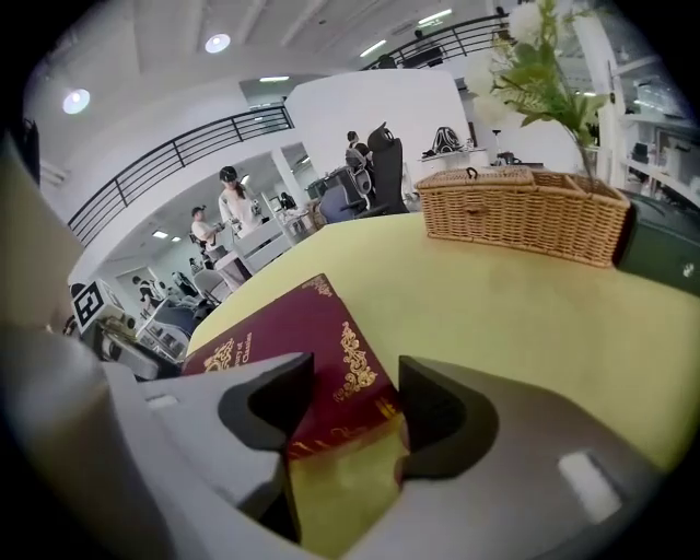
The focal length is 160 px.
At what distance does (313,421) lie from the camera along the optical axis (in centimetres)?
7.8

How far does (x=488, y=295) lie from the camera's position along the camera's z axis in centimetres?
15.1

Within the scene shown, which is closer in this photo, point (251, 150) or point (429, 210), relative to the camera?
point (429, 210)

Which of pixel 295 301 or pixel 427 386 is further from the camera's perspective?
pixel 295 301

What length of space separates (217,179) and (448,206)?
480.1 cm

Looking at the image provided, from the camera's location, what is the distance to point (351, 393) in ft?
0.291

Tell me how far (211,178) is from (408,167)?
4217mm

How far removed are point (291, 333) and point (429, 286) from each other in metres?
0.168

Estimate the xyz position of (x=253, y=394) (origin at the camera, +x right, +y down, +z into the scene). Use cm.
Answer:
(-3.9, 4.6, 4.9)

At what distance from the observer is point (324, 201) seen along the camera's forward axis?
64.86 inches

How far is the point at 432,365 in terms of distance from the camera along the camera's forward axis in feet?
0.247

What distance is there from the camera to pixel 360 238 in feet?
1.340

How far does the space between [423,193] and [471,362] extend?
24.7cm

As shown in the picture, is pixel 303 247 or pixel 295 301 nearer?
pixel 295 301

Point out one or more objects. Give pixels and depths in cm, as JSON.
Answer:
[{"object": "book", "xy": [296, 340], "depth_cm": 12.1}]

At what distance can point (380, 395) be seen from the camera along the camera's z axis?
0.275ft

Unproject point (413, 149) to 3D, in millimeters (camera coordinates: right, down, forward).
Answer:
(1030, -2163, 2344)

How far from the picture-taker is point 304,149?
3696 millimetres
